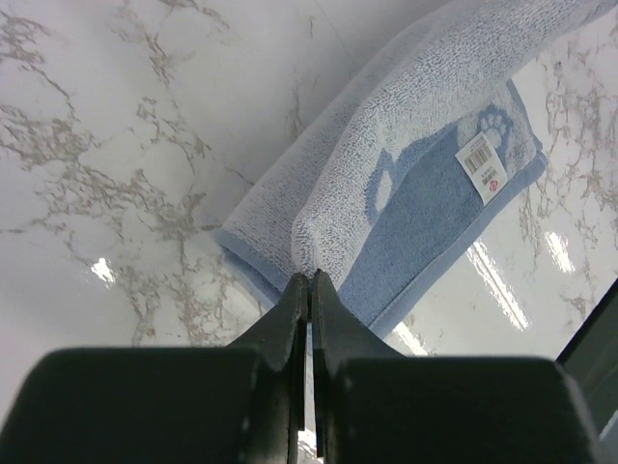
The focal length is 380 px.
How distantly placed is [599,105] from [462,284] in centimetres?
21.7

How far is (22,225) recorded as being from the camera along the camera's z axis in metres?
0.183

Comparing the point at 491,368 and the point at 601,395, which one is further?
the point at 601,395

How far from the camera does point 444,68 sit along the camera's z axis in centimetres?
17.5

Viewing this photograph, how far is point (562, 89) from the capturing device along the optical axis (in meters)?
0.322

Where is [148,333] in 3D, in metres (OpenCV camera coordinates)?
(-0.094, 0.056, 0.212)

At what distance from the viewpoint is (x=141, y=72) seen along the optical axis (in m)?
0.195

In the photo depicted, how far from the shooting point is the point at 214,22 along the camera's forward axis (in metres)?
0.206

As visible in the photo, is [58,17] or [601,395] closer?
[58,17]

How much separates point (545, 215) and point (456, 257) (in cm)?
11.4

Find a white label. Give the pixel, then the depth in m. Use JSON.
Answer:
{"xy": [481, 166], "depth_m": 0.282}

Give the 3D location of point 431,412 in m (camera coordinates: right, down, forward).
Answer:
(0.009, 0.015, 0.031)

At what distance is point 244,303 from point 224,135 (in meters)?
0.100

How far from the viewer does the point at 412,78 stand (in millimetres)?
170

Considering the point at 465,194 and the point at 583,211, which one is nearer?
the point at 465,194

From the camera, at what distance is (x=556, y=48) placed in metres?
0.312

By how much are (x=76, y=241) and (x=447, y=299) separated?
25.6 centimetres

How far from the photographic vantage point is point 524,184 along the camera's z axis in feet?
0.997
